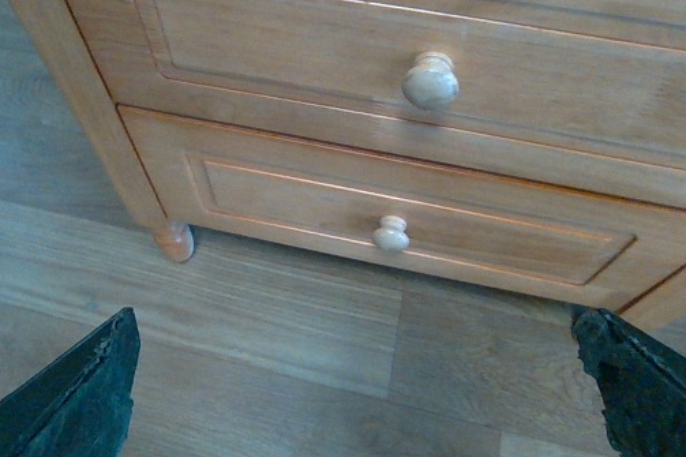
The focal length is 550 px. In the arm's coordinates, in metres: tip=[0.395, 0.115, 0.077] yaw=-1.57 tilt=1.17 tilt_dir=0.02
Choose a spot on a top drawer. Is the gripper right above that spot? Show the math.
Top drawer: at (282, 30)
Going straight down, the gripper lands: below the image
Error right in the image ≈ -0.024 m
Error up in the image ≈ 0.172 m
Image right, in the arm's axes = (cos(yaw), sin(yaw)) = (cos(-1.57), sin(-1.57)) = (0.001, -1.000)
Image up, in the arm's axes = (-sin(yaw), cos(yaw)) = (1.000, 0.001)
Move = error right * image right + error up * image up = -0.024 * (0.001, -1.000) + 0.172 * (1.000, 0.001) = (0.172, 0.024) m
New position = tip + move = (0.395, 0.115) + (0.172, 0.024) = (0.567, 0.139) m
Length of the move = sqrt(0.172^2 + 0.024^2) = 0.174 m
Lined up (within 0.02 m)? 0.174 >= 0.02, so no
